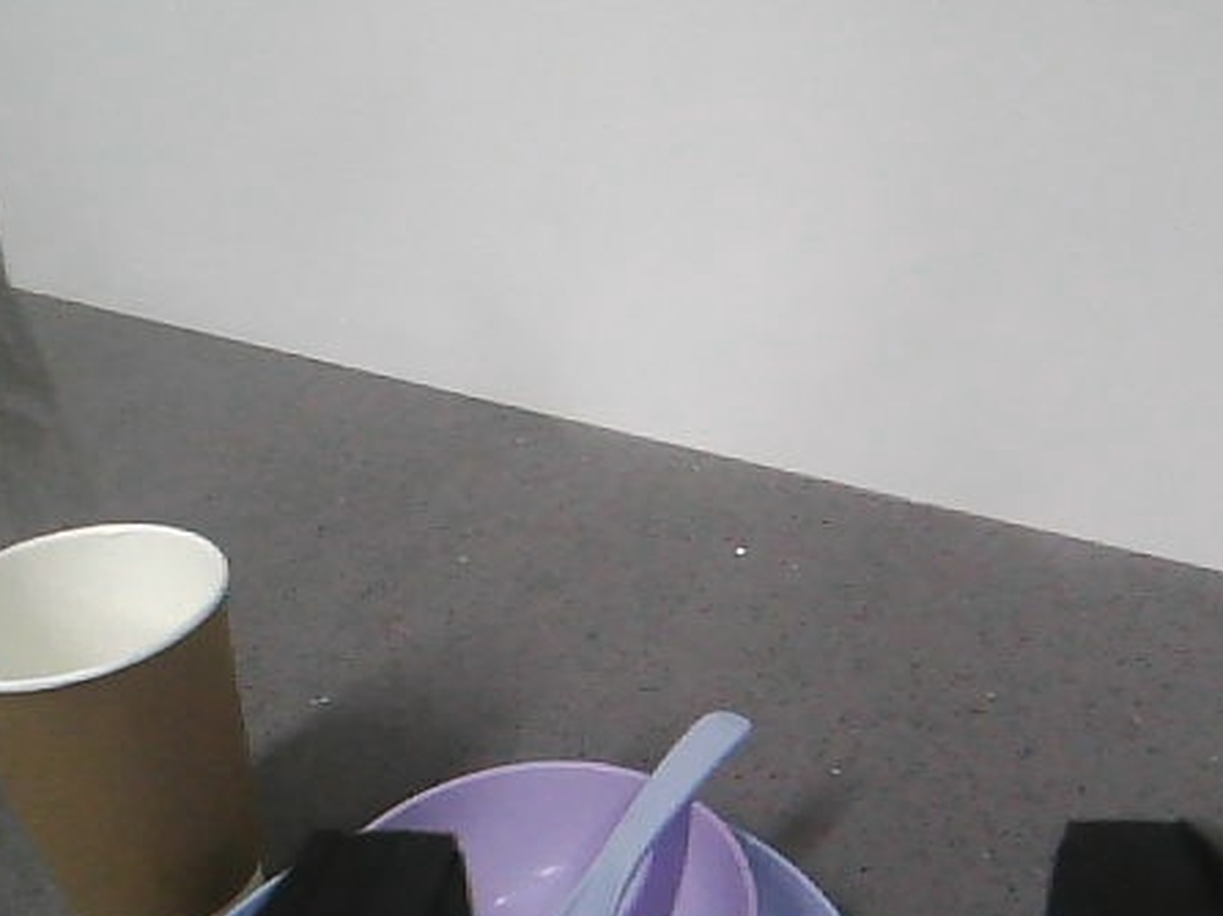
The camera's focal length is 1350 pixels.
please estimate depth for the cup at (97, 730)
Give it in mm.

Roughly 399 mm.

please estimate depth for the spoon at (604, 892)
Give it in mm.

Roughly 428 mm.

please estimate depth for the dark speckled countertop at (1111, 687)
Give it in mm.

Roughly 585 mm.

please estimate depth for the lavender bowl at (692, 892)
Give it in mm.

Roughly 445 mm.

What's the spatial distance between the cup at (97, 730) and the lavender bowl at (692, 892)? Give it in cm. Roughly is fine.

Roughly 19 cm.

